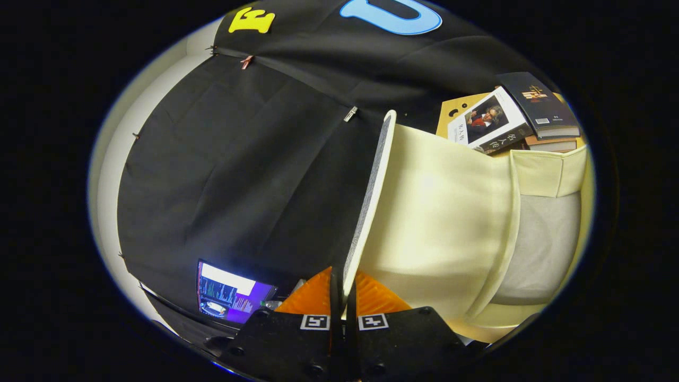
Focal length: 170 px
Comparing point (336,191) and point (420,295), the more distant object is point (336,191).
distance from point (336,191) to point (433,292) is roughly 69.3 centimetres
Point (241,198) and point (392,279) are 70.8 centimetres apart.
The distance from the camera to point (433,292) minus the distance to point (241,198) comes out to -50.0 centimetres.
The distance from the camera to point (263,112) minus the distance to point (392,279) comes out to 50.0 centimetres.
